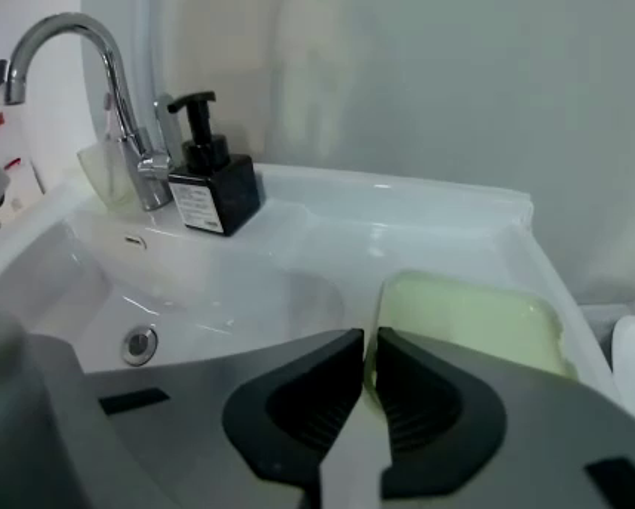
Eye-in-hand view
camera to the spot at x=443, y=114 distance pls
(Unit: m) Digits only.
0.262

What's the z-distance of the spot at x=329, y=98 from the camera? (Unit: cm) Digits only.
31.1

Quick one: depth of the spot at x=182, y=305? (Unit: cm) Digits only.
23.8

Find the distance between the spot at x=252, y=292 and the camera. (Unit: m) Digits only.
0.226

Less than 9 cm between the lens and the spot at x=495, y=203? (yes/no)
no

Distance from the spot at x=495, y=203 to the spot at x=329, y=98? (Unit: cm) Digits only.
29.7

